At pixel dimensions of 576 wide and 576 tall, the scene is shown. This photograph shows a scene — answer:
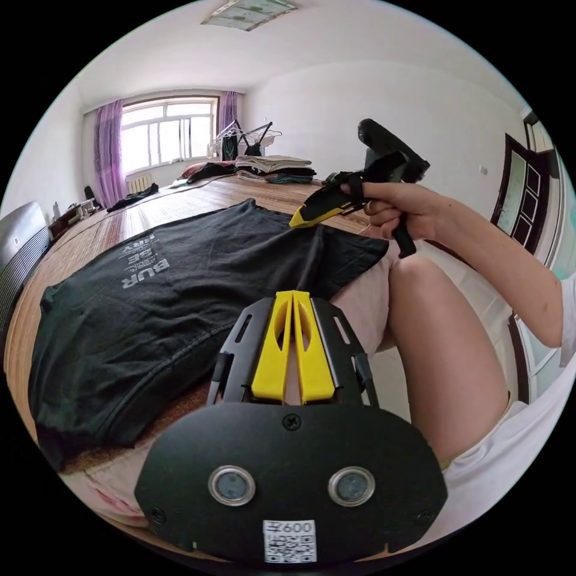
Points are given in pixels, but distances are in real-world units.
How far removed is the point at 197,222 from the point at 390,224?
1.717ft

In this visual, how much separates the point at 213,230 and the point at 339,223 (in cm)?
36.9

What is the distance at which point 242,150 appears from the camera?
255.1 cm

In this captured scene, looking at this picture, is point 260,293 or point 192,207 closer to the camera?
point 260,293

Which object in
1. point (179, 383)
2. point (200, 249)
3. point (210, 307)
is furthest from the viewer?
point (200, 249)

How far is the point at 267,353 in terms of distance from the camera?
0.256ft

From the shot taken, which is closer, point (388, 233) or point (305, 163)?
point (388, 233)

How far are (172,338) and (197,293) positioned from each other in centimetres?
8.3

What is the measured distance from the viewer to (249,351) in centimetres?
7.7

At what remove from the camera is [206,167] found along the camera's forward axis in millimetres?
1141

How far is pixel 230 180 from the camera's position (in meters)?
1.023

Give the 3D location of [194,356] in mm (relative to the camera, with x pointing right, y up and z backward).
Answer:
(-103, -65, -152)

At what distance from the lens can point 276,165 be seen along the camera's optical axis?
0.909 meters

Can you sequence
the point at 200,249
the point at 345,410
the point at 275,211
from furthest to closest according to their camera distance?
the point at 275,211 > the point at 200,249 > the point at 345,410

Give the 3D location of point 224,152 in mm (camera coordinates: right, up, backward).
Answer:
(-1374, 2857, -2544)

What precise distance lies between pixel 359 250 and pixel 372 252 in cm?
2.7

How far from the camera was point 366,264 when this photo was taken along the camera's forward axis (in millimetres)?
301

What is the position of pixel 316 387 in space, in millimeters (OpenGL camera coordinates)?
(10, -39, -64)

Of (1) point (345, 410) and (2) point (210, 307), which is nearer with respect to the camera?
(1) point (345, 410)

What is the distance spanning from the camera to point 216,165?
1.177 m

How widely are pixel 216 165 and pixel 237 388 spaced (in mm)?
1770

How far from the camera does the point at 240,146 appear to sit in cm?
251.1

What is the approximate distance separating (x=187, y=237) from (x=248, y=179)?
932mm
